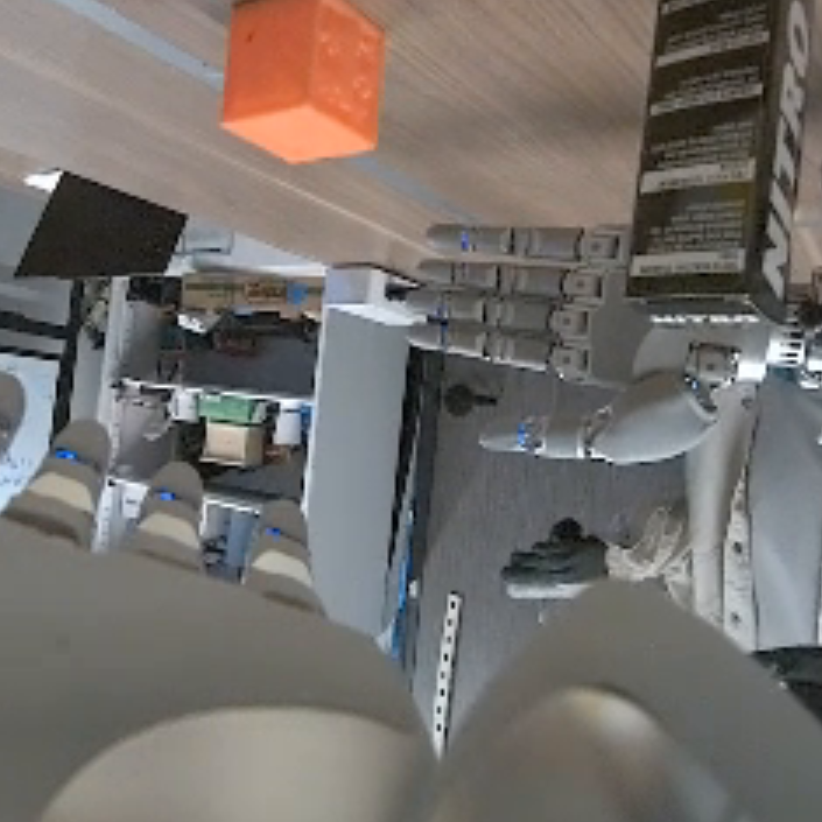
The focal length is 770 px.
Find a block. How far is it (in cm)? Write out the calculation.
Location: (302, 71)
Opposite edges: (225, 65), (382, 77)
Span in pixels = √((382 − 225)² + (77 − 65)²) = 157 px
Real span ≈ 7.4 cm
Depth = focal length × real span ÷ span in pixels = 770 × 7.4 ÷ 157 = 36.3 cm
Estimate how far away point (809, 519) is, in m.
1.148
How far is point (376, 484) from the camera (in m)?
2.266
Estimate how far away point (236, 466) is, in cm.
239.0
